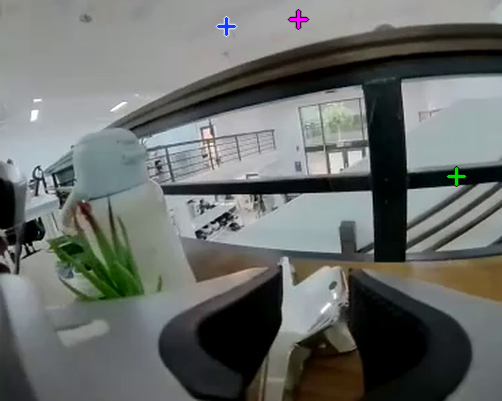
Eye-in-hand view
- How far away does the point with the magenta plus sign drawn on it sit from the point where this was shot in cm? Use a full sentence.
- From the viewpoint of this photo, the point with the magenta plus sign drawn on it is 325 centimeters away.
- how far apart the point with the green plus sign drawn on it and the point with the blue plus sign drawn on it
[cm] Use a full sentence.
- A string stretched from the point with the green plus sign drawn on it to the point with the blue plus sign drawn on it would measure 499 centimeters.
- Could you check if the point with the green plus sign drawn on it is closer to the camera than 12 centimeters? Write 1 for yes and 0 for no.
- 0
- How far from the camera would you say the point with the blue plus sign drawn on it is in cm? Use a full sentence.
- The image puts the point with the blue plus sign drawn on it at a depth of 358 centimeters.
